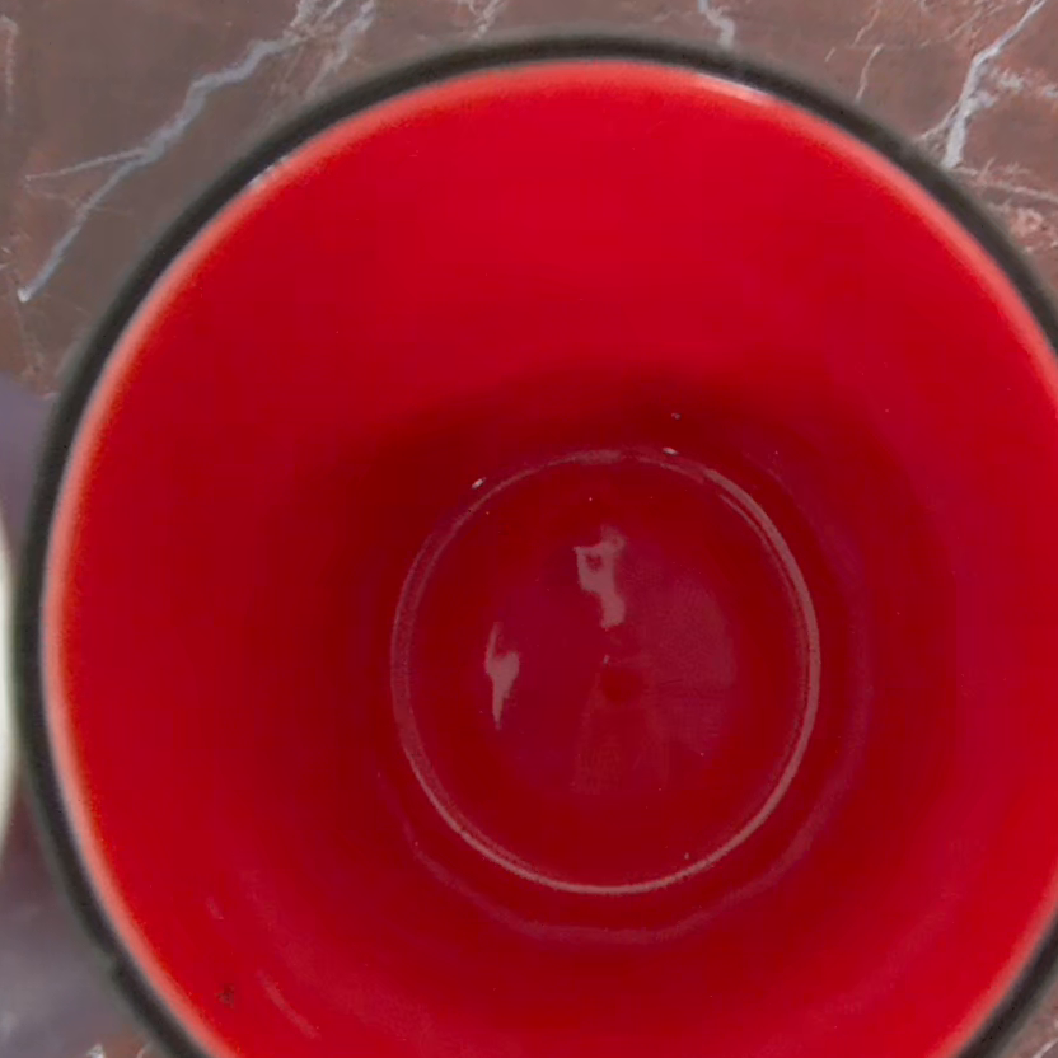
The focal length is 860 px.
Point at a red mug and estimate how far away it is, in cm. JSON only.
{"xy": [583, 607], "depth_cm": 14.2}
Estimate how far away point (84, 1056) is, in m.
0.150
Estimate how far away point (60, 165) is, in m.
0.167
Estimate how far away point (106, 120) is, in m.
0.168
